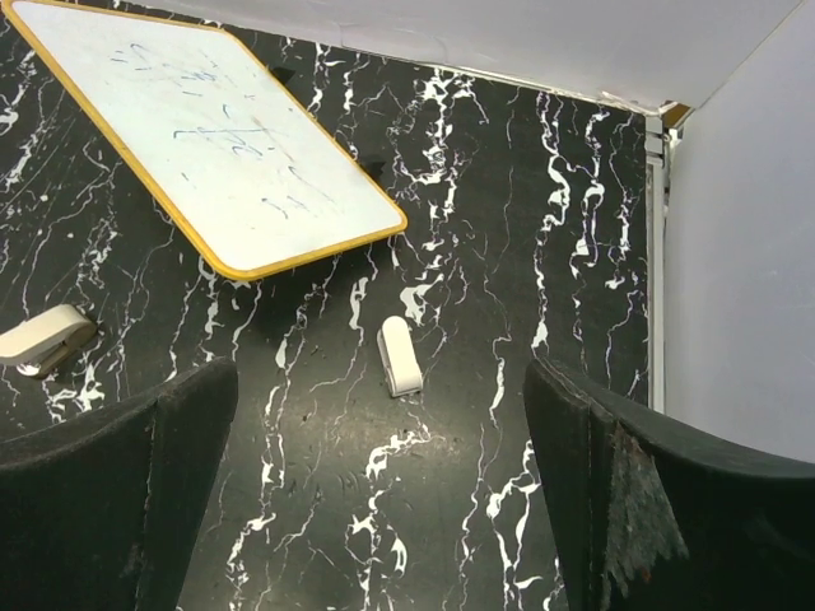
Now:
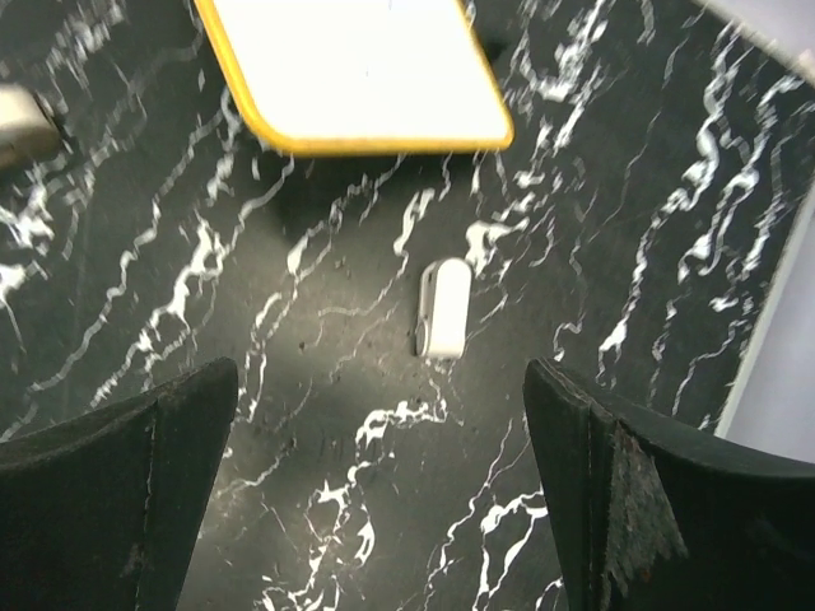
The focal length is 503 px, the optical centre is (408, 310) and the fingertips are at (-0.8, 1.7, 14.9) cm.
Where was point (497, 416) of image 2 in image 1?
[470, 424]
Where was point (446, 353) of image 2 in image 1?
[412, 388]
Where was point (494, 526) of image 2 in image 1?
[498, 510]
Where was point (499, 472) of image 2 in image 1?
[487, 466]
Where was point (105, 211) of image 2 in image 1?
[137, 368]
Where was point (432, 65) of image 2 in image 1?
[332, 195]
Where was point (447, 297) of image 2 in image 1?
[395, 344]
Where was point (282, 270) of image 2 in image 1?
[274, 368]
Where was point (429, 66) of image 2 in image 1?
[330, 197]
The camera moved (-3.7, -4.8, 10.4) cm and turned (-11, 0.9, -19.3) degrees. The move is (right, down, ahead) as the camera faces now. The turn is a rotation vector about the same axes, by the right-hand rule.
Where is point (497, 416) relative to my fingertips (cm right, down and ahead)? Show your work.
Same point in image 1: (470, 424)
Lens distortion: small
With the camera's turn undone = (470, 424) rotated by (11, -0.9, 19.3) degrees = (436, 339)
Shift in y = 339 − 416 = -77 px
Pixels from centre = 339 − 310 = 29 px
Depth = (focal length × move down − pixels from centre × move ahead) ÷ shift = (503 × (-4.8) − 29 × 10.4) ÷ (-77) = (-2414.4 − 301.6) ÷ (-77) = -2716 ÷ (-77) = 35.3 cm
Right of the camera = (x − centre x) × depth ÷ focal length = (497 − 408) × 35.3 ÷ 503 = 6.2 cm
Down from the camera = (y − centre y) × depth ÷ focal length = (416 − 310) × 35.3 ÷ 503 = 7.4 cm
Offset = (right, down, depth) − fingertips = (6.2, 7.4, 35.3) − (-0.8, 1.7, 14.9) = (7.0, 5.7, 20.4) cm
Is that point where the fingertips would close? no
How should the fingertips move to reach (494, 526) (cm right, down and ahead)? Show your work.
Same point in image 1: (498, 510)
Lens distortion: small
With the camera's turn undone = (498, 510) rotated by (11, -0.9, 19.3) degrees = (434, 422)
Shift in y = 422 − 526 = -104 px
Pixels from centre = 422 − 310 = 112 px
Depth = (focal length × move down − pixels from centre × move ahead) ÷ shift = (503 × (-4.8) − 112 × 10.4) ÷ (-104) = (-2414.4 − 1164.8) ÷ (-104) = -3579.2 ÷ (-104) = 34.4 cm
Right of the camera ≈ 5.9 cm
Down from the camera ≈ 14.9 cm
Offset = (right, down, depth) − fingertips = (5.9, 14.9, 34.4) − (-0.8, 1.7, 14.9) = (6.7, 13.2, 19.5) cm
Is that point where the fingertips would close? no
